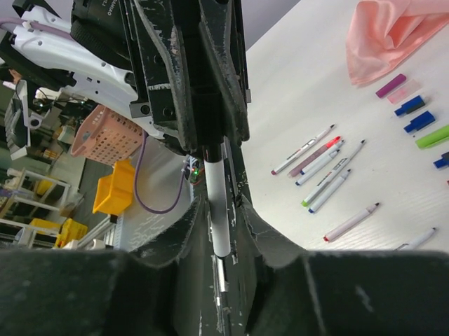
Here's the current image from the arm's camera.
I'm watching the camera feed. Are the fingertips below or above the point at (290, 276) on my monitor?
above
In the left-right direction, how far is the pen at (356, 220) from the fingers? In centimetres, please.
right 18.0
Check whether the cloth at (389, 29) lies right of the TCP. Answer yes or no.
yes
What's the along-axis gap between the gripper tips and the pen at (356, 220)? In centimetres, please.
9.6
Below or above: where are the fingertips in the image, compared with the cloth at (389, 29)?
below
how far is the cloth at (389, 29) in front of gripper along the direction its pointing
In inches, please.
13.0
